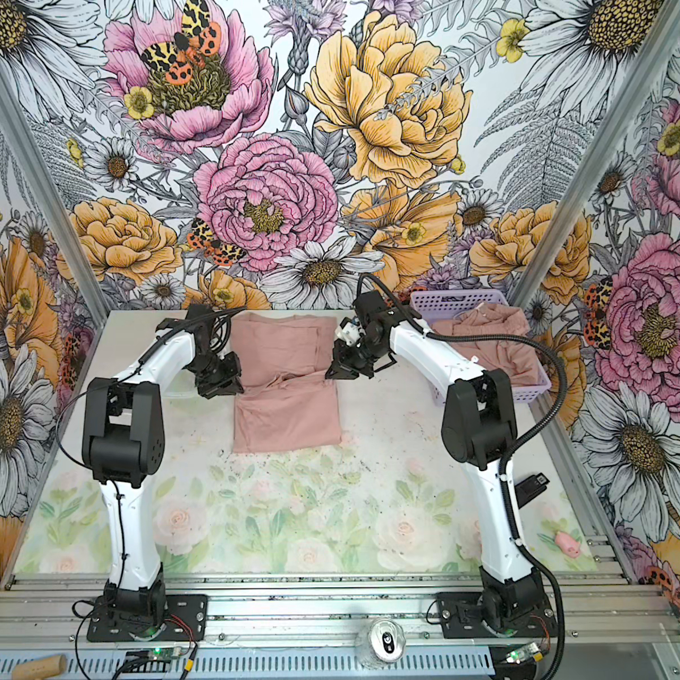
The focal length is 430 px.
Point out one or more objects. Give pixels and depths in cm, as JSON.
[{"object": "green circuit board", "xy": [161, 654], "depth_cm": 71.9}, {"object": "aluminium front rail", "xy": [326, 617], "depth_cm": 77.1}, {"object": "wooden cork block", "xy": [58, 662], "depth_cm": 69.4}]
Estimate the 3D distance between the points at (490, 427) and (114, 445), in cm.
52.8
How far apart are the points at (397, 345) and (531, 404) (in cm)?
51.7
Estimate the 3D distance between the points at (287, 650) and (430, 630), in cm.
24.8
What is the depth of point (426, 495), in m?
0.90
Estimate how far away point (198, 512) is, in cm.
88.0
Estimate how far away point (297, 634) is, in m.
0.74
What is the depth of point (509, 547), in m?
0.65
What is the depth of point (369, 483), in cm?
91.8
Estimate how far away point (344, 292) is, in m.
1.23
